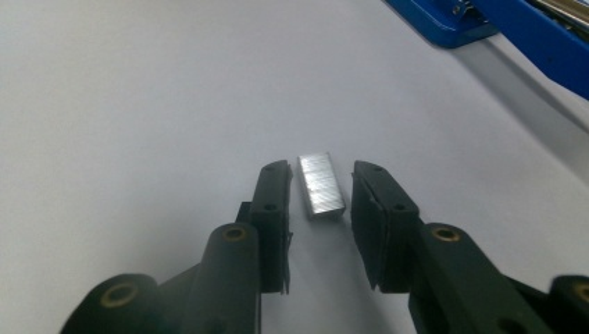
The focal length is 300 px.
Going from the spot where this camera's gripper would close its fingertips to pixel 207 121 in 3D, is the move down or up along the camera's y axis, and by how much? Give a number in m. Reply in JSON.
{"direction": "up", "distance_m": 0.026}

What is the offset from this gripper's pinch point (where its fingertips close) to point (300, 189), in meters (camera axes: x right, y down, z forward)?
(-0.006, 0.003, 0.006)

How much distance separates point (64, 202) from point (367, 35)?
16.1 cm

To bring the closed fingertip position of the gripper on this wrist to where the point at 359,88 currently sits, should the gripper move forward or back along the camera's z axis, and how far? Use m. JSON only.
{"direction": "forward", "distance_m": 0.032}

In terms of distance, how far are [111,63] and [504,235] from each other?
190 mm

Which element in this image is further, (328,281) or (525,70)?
(525,70)

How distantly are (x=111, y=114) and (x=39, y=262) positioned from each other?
6.4 centimetres

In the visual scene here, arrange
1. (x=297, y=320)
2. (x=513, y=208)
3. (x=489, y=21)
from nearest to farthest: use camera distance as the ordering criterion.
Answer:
(x=297, y=320), (x=513, y=208), (x=489, y=21)

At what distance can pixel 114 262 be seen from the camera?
0.104 metres

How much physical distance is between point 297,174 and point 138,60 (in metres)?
0.102

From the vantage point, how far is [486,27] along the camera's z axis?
6.09 inches

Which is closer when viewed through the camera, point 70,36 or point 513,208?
point 513,208

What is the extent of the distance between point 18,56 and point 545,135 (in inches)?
10.02

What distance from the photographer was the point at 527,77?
15.1cm

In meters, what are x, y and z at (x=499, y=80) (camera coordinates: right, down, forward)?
(0.103, -0.043, 0.150)

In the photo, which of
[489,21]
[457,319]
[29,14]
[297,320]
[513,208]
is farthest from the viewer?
[29,14]

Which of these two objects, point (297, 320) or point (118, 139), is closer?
point (297, 320)

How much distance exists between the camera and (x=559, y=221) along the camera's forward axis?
0.376 ft

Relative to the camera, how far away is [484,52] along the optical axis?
15.9 cm

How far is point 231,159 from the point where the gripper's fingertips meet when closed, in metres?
0.038

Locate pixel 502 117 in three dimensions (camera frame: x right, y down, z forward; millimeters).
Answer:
(96, -23, 138)

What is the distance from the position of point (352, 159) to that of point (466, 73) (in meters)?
0.081

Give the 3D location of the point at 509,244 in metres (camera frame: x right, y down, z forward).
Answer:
(0.079, 0.028, 0.110)

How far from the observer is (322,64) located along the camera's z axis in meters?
0.152

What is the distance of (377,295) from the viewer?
101 millimetres

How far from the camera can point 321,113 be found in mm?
137

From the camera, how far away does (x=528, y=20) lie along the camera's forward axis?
12.5 cm
